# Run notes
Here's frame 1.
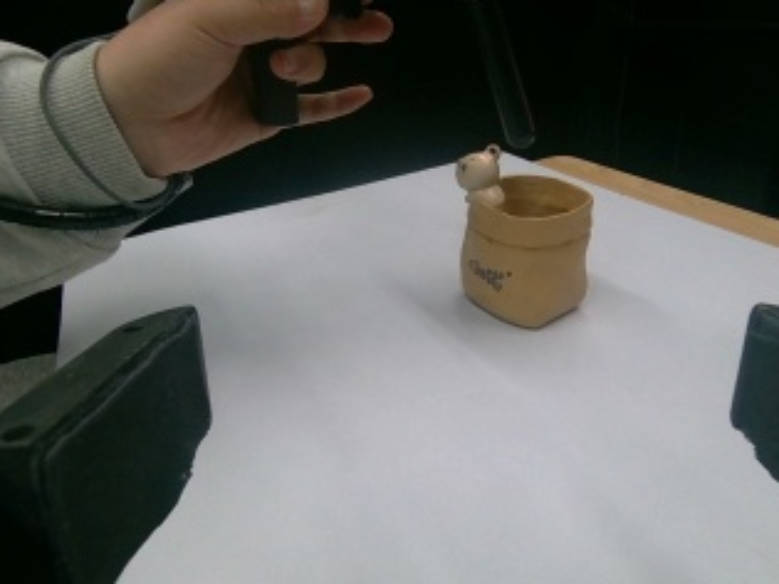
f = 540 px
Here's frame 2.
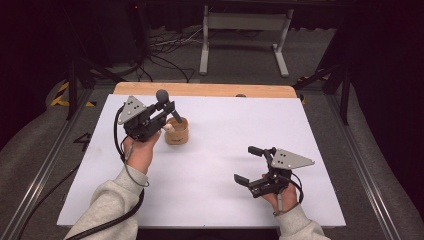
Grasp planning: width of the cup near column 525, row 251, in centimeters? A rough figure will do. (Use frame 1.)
8cm
